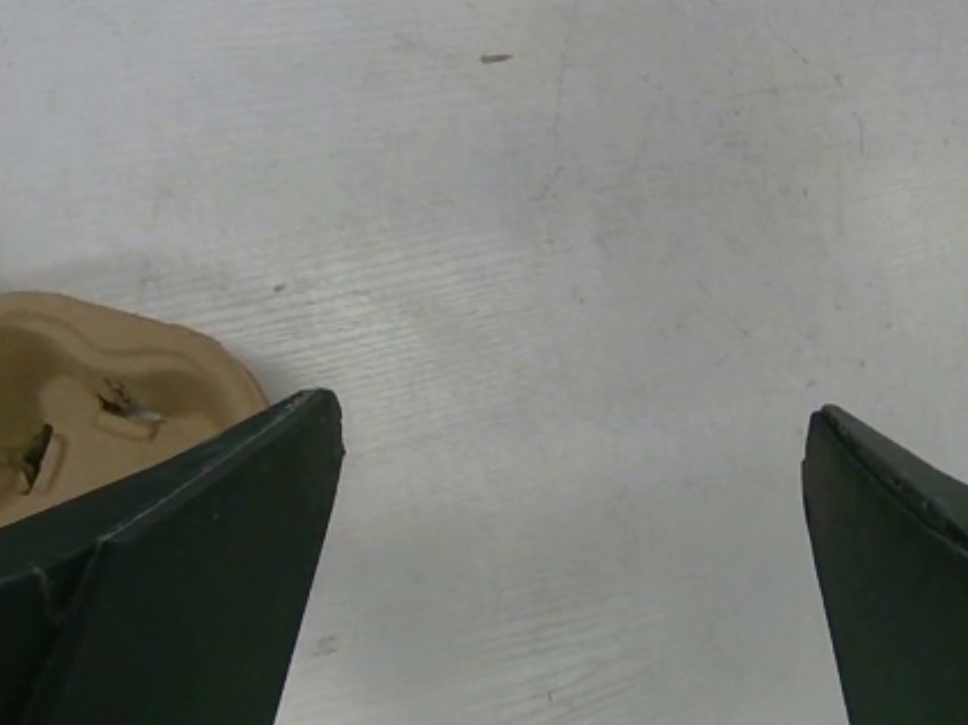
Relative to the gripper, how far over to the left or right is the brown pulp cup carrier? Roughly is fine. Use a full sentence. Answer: I need to move sideways to line up with the brown pulp cup carrier, and the move is 18 centimeters to the left.
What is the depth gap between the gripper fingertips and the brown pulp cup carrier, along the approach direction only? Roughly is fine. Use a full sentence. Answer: Along where the gripper points, the separation between its tips and the brown pulp cup carrier is 7 centimeters.
